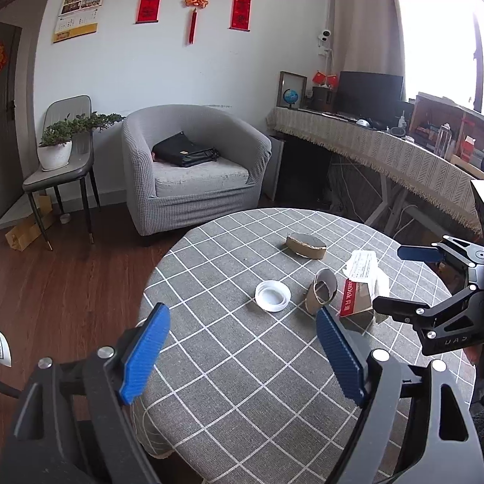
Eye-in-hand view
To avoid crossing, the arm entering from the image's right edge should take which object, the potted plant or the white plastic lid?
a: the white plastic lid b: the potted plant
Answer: a
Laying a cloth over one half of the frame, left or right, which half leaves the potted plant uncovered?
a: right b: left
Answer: a
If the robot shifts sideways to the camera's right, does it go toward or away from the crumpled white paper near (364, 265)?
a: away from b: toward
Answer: b
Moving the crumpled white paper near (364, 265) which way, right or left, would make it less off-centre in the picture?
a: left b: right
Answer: a
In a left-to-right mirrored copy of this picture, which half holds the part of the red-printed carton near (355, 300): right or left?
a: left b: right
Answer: a
